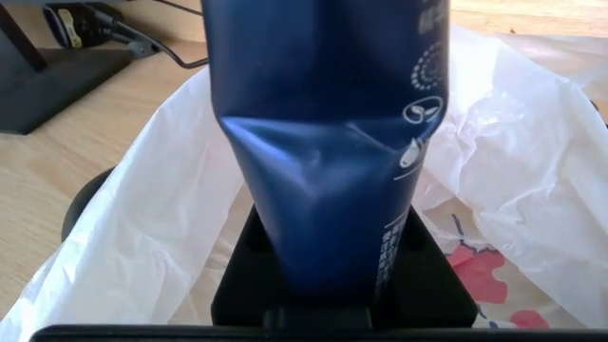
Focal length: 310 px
point (x=482, y=158) z-depth - 17.6 centimeters
camera proximity point (x=503, y=161) vs point (x=183, y=19) - point (x=503, y=161)
point (x=48, y=161)/point (x=38, y=75) farther from lens - point (x=38, y=75)
